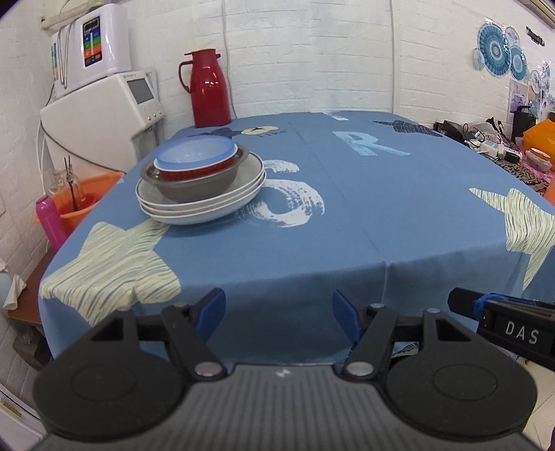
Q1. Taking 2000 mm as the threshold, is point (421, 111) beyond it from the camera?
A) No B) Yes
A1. A

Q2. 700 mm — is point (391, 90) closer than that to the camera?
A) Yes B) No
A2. B

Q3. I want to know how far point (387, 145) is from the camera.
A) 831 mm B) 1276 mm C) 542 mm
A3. C

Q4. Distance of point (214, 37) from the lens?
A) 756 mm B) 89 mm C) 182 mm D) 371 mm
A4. A

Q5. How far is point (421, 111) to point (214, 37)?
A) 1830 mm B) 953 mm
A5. B

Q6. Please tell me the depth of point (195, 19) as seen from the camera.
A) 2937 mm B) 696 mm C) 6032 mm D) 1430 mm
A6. B

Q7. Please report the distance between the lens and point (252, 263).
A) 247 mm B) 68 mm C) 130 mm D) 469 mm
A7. A

